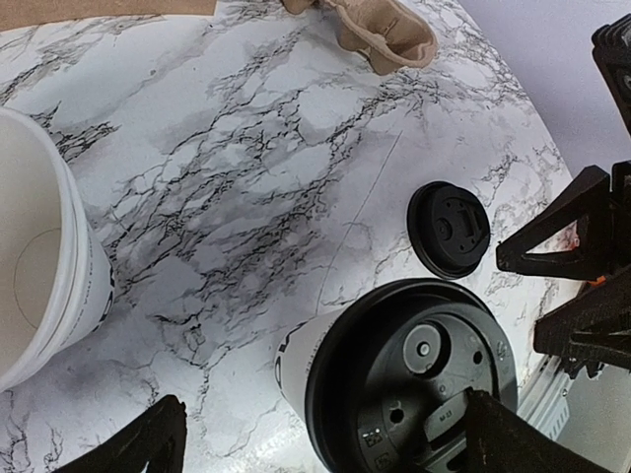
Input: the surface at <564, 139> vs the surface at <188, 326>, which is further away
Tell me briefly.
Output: It would be the surface at <564, 139>.
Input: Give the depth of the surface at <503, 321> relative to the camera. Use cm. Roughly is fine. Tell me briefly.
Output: 29cm, roughly.
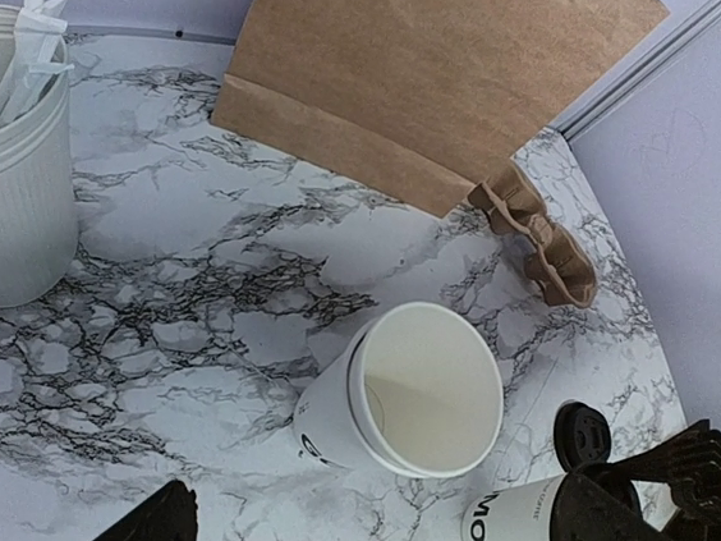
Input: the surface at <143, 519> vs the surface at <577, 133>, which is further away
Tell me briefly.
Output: It would be the surface at <577, 133>.
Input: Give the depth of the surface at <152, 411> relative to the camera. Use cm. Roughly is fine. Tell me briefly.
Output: 24cm, roughly.
